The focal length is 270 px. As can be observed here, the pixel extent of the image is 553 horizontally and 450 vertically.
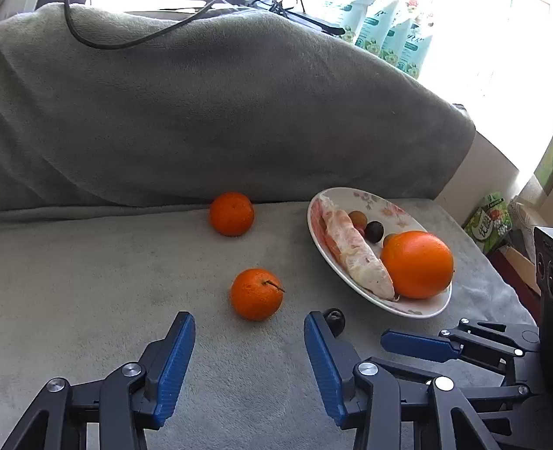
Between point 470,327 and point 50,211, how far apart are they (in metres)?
0.376

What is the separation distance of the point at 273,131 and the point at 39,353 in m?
0.258

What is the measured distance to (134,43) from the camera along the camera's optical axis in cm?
11.8

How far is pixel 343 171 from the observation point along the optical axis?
33.6 cm

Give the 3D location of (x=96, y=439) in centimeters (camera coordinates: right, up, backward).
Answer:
(-9.8, -11.8, -8.7)

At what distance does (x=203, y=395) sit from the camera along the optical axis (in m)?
0.134

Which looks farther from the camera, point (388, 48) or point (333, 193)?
point (388, 48)

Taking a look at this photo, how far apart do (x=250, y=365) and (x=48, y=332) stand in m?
0.145

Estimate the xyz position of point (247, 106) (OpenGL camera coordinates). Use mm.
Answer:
(-21, 96, -202)

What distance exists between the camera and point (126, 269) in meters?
0.184

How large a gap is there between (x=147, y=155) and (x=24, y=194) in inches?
5.21

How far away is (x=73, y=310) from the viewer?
142 mm

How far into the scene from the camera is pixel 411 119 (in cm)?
31.1

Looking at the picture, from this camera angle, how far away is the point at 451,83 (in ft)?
1.528

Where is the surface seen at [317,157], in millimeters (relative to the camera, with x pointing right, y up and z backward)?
(48, 77, -298)

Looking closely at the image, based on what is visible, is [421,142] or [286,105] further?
[421,142]

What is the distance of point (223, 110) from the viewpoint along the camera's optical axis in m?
0.196

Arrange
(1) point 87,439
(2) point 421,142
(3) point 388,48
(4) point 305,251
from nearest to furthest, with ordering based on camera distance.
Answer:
(1) point 87,439, (4) point 305,251, (2) point 421,142, (3) point 388,48

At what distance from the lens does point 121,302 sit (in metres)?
0.162

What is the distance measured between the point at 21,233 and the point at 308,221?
27.7 cm

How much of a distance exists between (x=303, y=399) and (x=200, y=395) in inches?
2.62

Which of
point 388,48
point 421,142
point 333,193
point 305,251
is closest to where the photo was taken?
point 305,251

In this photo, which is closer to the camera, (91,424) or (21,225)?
(91,424)
